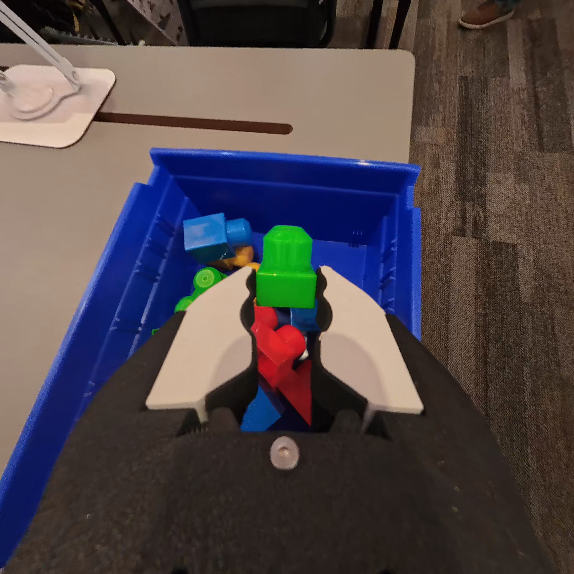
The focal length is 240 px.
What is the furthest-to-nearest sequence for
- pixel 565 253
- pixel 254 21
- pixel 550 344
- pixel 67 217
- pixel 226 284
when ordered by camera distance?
pixel 565 253
pixel 550 344
pixel 254 21
pixel 67 217
pixel 226 284

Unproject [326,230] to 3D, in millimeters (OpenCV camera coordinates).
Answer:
(42, -59, 253)

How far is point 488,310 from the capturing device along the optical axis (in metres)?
0.93

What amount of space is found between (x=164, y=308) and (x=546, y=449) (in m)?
1.23

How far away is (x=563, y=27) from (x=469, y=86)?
0.69 m

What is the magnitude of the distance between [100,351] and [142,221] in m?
0.10

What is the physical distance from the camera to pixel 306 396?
0.18m

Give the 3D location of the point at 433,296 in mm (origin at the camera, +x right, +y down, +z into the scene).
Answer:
(588, 38, 969)

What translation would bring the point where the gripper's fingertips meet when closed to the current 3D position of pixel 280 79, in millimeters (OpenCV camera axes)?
(-9, -302, 217)

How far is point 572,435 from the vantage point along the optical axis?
79.1cm

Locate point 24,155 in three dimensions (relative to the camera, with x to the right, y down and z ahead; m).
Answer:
(-0.392, -0.196, 0.359)

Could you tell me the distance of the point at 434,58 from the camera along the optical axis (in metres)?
1.37

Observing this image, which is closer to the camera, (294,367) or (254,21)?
(294,367)

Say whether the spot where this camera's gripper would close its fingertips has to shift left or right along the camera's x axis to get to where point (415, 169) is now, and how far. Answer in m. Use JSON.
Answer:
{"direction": "right", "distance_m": 0.090}

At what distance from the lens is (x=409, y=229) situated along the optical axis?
0.530 feet

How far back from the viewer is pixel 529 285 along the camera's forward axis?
0.94 metres

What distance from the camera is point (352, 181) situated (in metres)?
0.19

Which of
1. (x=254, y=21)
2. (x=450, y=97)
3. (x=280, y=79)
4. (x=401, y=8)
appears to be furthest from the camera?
(x=450, y=97)

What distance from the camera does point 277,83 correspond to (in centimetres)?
35.8

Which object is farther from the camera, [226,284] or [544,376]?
[544,376]

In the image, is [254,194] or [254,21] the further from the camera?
[254,21]

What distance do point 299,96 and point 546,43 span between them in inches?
79.31

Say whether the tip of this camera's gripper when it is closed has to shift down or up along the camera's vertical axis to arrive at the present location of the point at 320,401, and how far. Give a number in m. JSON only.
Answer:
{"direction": "down", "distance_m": 0.045}

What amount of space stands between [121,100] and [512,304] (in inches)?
51.56

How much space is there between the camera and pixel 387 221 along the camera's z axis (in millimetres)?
209

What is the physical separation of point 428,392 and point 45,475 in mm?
223

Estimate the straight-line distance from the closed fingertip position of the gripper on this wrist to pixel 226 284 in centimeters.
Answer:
4.5
